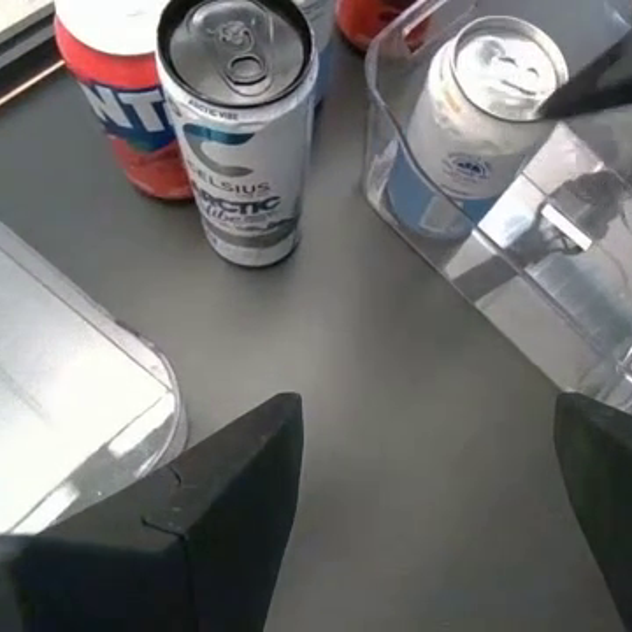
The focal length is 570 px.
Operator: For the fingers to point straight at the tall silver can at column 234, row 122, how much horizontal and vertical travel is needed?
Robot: 63 mm to the left, then 53 mm up
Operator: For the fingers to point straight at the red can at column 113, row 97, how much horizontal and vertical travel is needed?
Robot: 128 mm to the left, then 63 mm up
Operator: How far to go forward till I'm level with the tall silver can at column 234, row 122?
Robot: 114 mm
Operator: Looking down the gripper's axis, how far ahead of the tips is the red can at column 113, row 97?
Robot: 166 mm
